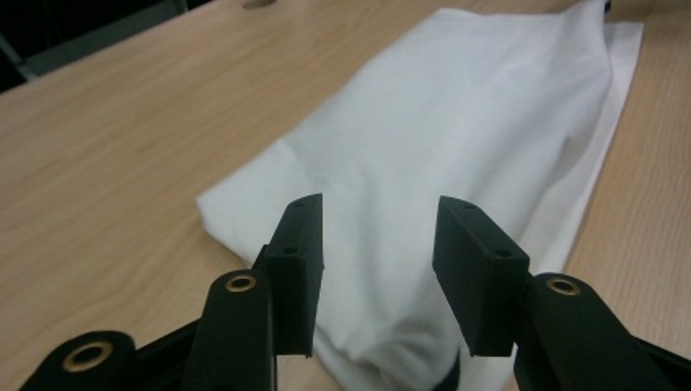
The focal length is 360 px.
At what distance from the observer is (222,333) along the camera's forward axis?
5.5 cm

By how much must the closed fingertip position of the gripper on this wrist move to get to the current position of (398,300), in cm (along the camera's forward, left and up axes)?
(4.1, -1.4, -3.8)

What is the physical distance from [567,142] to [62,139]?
0.382m

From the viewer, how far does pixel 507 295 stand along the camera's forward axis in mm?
70

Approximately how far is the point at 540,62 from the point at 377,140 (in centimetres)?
14.3

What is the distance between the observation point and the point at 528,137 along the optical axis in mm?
211

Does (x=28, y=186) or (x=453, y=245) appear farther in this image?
(x=28, y=186)

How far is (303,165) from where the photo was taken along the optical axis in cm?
22.8

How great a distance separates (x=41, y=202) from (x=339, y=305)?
227 millimetres

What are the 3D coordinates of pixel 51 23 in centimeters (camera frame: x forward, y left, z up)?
(148.3, 124.1, 72.8)

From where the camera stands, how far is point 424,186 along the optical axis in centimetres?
20.3

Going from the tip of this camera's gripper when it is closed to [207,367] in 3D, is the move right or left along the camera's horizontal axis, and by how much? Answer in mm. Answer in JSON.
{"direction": "left", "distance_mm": 29}

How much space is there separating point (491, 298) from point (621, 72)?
28.2 cm

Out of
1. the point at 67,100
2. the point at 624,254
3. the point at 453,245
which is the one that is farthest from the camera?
the point at 67,100

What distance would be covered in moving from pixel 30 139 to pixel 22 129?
27 mm

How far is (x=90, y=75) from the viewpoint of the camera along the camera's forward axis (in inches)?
15.17

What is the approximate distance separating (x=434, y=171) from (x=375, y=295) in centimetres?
8.7

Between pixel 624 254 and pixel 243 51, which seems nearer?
pixel 624 254

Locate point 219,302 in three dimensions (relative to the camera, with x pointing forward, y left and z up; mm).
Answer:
(63, 23, -19)

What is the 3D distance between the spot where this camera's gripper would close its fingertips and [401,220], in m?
0.078

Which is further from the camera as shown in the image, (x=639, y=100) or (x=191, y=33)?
(x=191, y=33)

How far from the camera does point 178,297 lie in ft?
0.577

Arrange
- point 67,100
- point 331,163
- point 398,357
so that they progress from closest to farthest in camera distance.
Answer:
point 398,357 < point 331,163 < point 67,100

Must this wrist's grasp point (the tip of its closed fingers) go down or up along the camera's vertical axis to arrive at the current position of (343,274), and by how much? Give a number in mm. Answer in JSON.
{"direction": "down", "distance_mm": 30}

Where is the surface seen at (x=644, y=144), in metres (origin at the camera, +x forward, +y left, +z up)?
(0.210, -0.179, 0.031)

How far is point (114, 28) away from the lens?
1626mm

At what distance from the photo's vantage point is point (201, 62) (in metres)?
0.373
